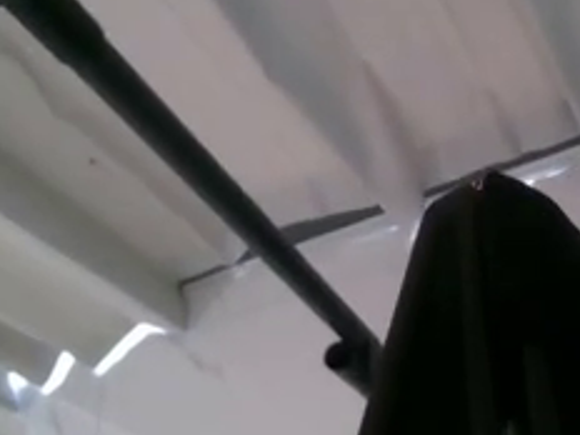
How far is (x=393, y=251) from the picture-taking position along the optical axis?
152.7 cm

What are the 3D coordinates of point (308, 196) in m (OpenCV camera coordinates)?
(0.041, -0.038, 1.567)

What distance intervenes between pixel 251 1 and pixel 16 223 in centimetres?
54.9

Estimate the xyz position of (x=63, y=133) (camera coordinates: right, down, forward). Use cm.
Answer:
(-36.2, -13.5, 139.1)

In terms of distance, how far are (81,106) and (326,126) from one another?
39.0cm

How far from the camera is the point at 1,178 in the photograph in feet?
4.564

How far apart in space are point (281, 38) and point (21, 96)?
40.9cm

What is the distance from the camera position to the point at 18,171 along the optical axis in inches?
55.85

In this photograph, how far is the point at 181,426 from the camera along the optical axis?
61.59 inches

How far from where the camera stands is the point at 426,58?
1.320m

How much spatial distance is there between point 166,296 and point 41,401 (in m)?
0.357

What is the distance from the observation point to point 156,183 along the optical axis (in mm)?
1501

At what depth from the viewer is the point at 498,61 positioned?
132.7cm

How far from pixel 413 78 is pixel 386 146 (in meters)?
0.136

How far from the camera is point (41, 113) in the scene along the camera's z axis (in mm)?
1351

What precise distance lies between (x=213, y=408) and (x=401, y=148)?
60.1cm

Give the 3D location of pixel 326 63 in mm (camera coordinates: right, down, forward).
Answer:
(62, -243, 1296)

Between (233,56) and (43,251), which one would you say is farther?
(43,251)

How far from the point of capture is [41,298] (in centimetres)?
162.1
